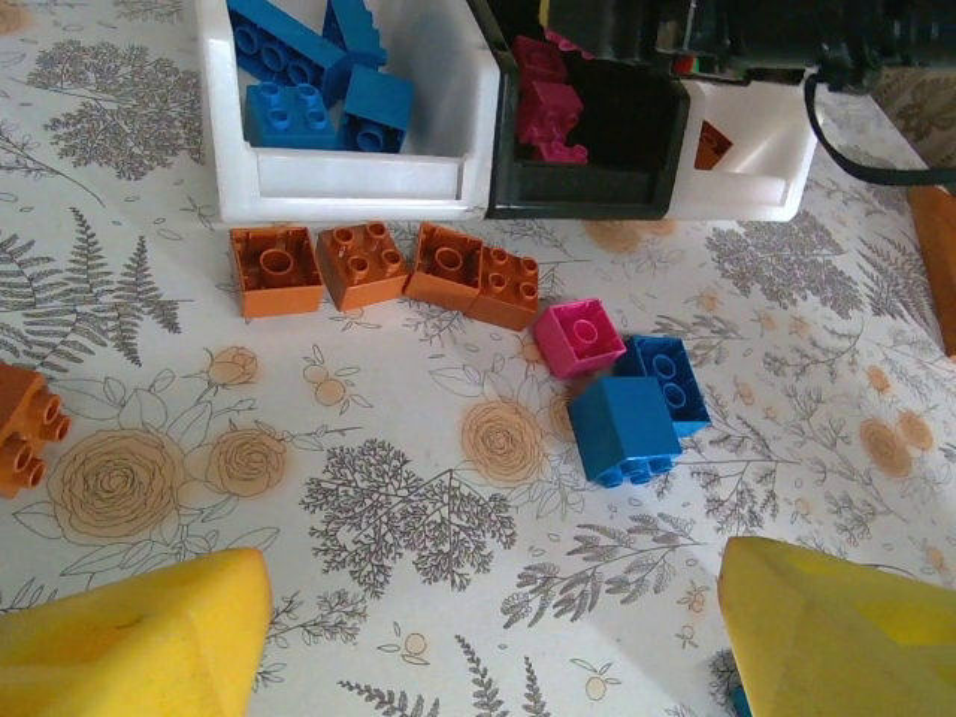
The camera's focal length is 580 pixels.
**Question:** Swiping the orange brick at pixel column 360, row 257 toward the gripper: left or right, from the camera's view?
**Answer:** right

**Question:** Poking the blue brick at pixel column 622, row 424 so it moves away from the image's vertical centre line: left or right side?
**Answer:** left

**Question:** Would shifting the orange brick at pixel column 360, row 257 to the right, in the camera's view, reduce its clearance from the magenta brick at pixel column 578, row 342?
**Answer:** yes

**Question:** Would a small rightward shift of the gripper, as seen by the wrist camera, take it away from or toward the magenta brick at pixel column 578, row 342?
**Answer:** toward

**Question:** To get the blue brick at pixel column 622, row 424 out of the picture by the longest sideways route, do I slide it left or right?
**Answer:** left

